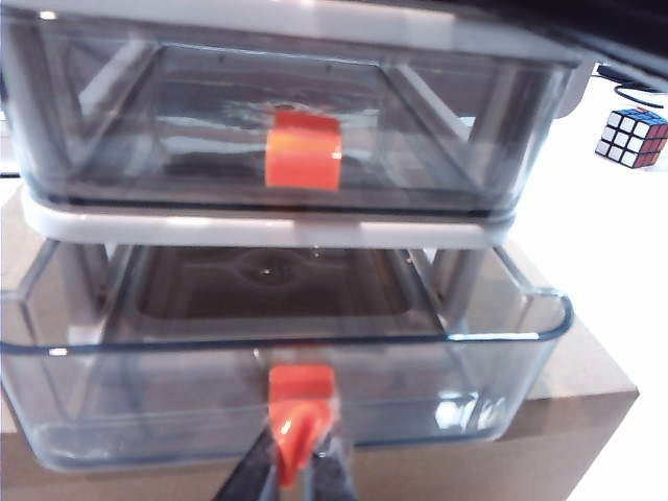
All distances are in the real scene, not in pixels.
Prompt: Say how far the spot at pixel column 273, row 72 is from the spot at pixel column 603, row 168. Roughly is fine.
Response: 0.65m

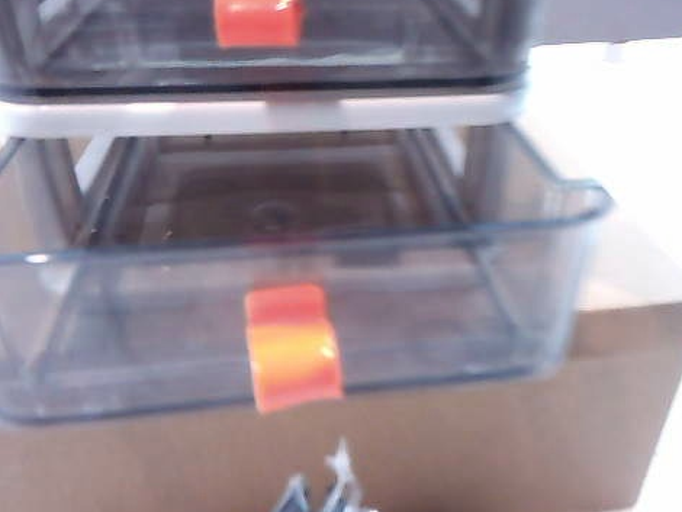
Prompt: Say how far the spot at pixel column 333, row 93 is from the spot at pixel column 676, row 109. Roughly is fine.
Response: 0.54m

